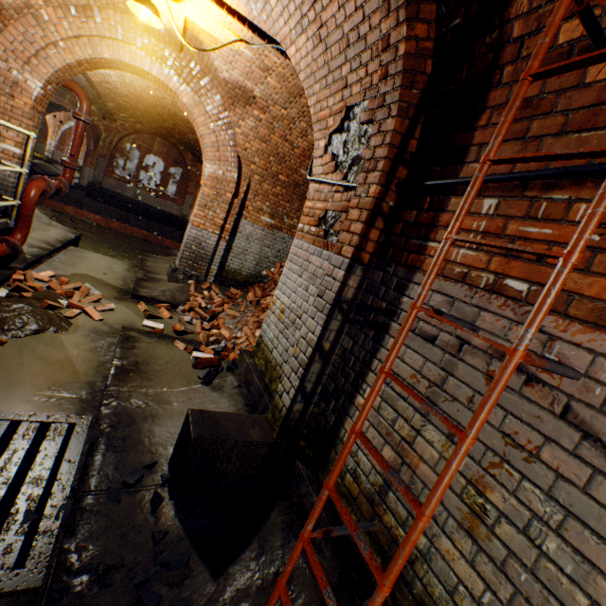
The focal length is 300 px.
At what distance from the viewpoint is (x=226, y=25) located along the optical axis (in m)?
4.41

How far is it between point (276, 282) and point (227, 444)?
518cm

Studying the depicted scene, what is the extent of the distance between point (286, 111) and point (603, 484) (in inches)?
278

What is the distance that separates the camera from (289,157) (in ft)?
23.7

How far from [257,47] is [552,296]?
221 inches

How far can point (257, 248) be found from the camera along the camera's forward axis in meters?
8.18

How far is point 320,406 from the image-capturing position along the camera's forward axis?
243 centimetres

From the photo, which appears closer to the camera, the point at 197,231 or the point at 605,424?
the point at 605,424

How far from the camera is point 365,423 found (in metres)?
1.98

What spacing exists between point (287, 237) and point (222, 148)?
268 cm

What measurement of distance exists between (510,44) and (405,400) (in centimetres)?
193

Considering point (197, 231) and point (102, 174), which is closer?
point (197, 231)

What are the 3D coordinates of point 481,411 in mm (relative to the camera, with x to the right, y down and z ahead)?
(560, 340, 951)

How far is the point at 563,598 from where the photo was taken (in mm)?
1037

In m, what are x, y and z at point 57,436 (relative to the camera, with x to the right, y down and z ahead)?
(-2.03, 1.11, 2.50)

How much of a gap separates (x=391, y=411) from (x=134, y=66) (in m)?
7.74

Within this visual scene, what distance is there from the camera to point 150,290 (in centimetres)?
646

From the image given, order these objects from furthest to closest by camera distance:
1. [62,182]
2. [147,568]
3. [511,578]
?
[62,182] > [147,568] > [511,578]

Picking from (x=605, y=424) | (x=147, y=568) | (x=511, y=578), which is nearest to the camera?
(x=605, y=424)

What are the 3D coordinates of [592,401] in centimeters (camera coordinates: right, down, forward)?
(105, 35, 109)

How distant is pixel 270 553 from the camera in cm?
191

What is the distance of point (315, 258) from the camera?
3.09m
